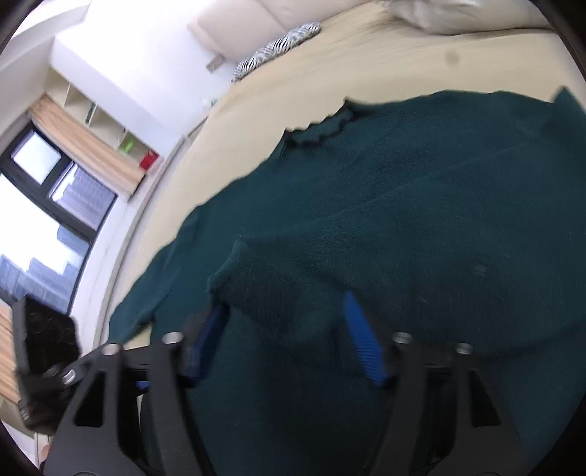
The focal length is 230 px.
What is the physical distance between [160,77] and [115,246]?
163.9 cm

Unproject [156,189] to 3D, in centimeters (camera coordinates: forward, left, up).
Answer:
(145.0, 93.7, 35.3)

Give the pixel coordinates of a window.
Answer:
(44,219)

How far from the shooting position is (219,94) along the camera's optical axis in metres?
1.727

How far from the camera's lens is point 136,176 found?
6.792 ft

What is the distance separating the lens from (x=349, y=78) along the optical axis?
317 mm

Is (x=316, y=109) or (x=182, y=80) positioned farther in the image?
(x=182, y=80)

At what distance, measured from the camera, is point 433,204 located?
0.153 metres

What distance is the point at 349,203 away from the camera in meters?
0.201

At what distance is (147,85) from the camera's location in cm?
149.4

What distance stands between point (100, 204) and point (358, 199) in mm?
2798

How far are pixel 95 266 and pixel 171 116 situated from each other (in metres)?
1.656

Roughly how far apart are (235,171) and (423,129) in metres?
0.294

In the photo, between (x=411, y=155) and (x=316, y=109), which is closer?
(x=411, y=155)

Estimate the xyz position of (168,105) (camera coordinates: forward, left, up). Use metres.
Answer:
(1.688, 1.101, 1.242)

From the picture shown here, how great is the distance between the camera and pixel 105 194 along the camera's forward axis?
1994 mm

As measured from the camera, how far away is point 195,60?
145.6 centimetres

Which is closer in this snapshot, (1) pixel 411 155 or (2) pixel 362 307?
(2) pixel 362 307
